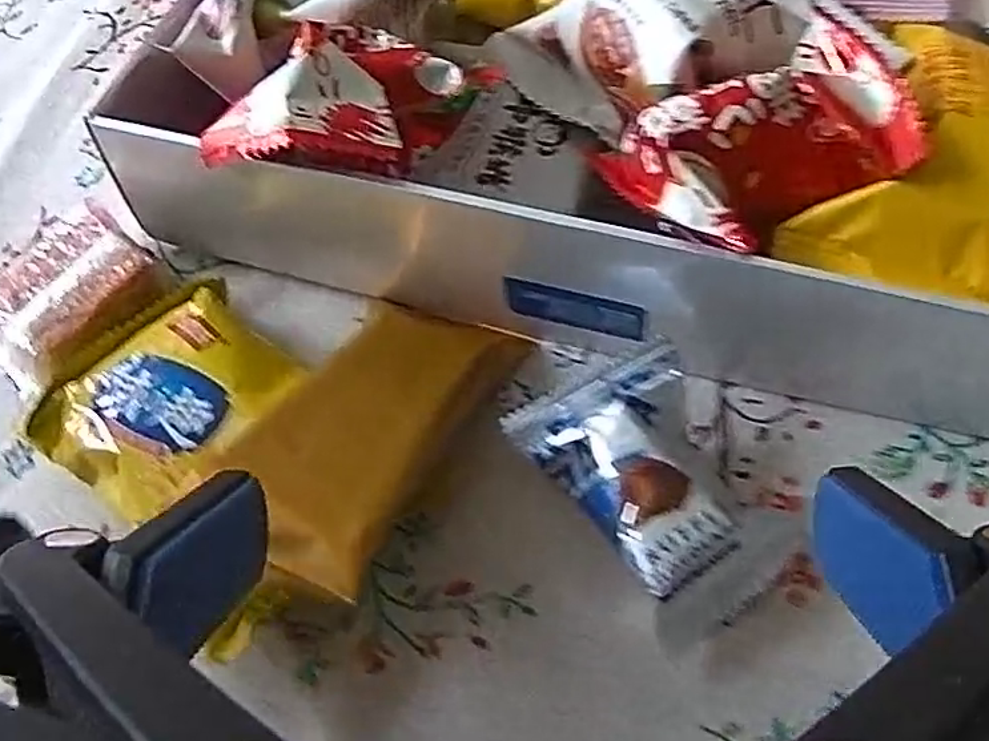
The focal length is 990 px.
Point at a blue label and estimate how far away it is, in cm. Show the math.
Pixel: (558, 305)
Edge pixels: (504, 293), (646, 326)
Apparent size = √((646 − 504)² + (326 − 293)²) = 146 px
Real size ≈ 3.2 cm
Distance from the camera = focal length × real size ÷ apparent size = 990 × 3.2 ÷ 146 = 21.7 cm
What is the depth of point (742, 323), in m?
0.20
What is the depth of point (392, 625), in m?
0.19
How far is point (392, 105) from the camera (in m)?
0.22
